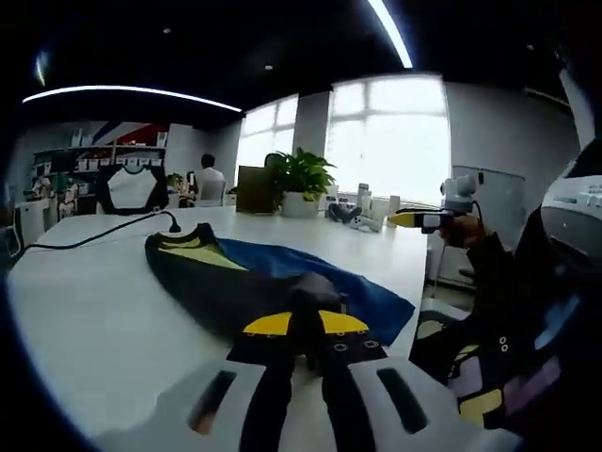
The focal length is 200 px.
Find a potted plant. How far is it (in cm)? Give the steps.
Location: (299, 174)
Opposite edges: (274, 190), (331, 176)
Size in the image = sqrt((331 - 274)^2 + (190 - 176)^2) = 59 px
True size: about 31.3 cm
Depth = focal length * true size / size in the image = 200 * 31.3 / 59 = 106.1 cm
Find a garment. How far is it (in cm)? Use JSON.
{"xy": [218, 273], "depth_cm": 25.6}
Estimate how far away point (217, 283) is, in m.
0.229
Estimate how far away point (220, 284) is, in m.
0.228
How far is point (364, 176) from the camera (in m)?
2.489
